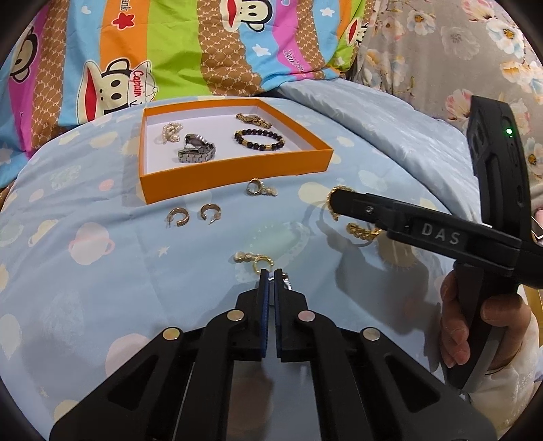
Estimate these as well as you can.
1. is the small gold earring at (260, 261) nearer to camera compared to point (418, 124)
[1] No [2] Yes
[2] Yes
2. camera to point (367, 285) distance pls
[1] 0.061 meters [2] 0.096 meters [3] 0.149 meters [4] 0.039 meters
[3] 0.149 meters
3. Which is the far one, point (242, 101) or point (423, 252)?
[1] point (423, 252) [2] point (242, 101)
[2] point (242, 101)
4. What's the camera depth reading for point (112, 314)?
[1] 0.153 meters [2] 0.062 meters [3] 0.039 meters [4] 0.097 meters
[4] 0.097 meters
